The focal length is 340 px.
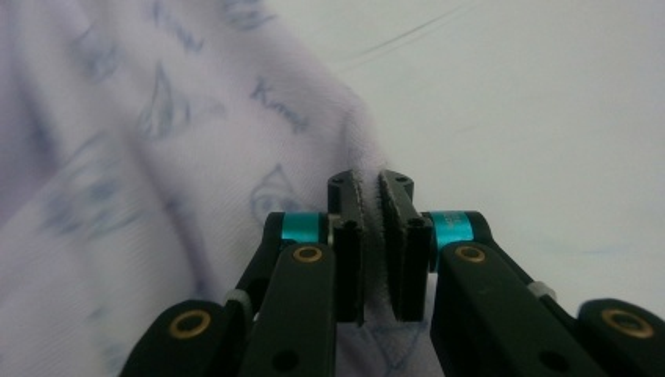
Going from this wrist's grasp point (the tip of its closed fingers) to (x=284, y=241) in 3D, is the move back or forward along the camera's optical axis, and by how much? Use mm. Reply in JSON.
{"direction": "back", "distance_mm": 32}

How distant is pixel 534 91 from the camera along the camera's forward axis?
18.0cm

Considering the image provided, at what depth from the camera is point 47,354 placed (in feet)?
0.324

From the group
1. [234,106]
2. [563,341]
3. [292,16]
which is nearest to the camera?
[563,341]

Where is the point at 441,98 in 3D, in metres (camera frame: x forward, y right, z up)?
(0.174, 0.056, 0.046)

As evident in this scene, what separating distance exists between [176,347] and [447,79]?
0.175 m

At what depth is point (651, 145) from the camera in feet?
0.556

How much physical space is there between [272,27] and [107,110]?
3.49 inches

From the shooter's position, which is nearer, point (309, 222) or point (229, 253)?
point (309, 222)

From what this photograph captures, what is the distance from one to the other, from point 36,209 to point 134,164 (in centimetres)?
3.7

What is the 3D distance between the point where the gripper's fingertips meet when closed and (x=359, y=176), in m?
0.016

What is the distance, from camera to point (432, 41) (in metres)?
0.192

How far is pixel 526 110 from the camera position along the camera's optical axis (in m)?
0.174

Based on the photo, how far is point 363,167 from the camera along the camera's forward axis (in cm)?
12.9

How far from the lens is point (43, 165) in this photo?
0.448 feet

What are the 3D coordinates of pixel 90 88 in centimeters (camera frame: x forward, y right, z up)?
(16.1, -11.5, 4.7)

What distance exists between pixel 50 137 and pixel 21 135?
0.015m

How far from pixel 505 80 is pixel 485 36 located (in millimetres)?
33

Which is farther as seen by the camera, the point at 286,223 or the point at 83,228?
the point at 83,228

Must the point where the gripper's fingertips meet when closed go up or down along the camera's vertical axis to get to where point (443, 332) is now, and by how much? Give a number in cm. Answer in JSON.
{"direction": "down", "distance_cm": 2.3}

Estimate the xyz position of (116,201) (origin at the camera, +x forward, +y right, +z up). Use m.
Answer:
(0.128, -0.081, -0.005)

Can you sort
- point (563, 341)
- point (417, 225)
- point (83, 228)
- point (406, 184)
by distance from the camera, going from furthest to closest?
point (83, 228) → point (406, 184) → point (417, 225) → point (563, 341)

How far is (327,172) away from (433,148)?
0.056 m

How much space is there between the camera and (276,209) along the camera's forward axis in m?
0.128

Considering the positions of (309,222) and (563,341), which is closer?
(563,341)

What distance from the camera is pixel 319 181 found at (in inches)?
5.30

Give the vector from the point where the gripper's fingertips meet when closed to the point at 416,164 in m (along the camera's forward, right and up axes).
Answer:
(0.044, 0.030, 0.017)
